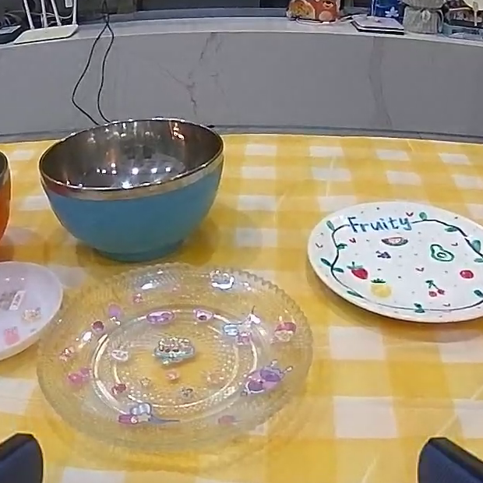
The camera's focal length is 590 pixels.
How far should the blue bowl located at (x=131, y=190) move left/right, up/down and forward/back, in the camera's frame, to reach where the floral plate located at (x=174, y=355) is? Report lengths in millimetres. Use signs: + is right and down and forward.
(27, 92, -16)
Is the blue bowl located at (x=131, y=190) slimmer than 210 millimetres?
yep
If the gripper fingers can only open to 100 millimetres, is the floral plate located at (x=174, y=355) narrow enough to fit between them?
nope
